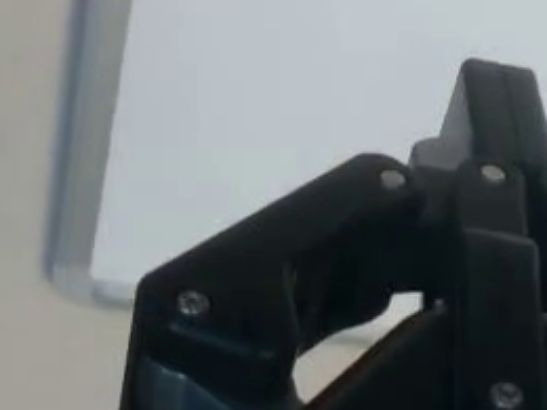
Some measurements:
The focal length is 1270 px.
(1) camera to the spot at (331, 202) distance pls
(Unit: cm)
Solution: Roughly 18.2 centimeters.
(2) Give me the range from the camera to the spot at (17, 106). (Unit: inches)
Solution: 22.5 inches.
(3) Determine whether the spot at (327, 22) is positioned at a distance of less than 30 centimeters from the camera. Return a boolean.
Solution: False
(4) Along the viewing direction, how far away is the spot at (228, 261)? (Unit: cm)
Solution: It's 16.8 centimeters away.
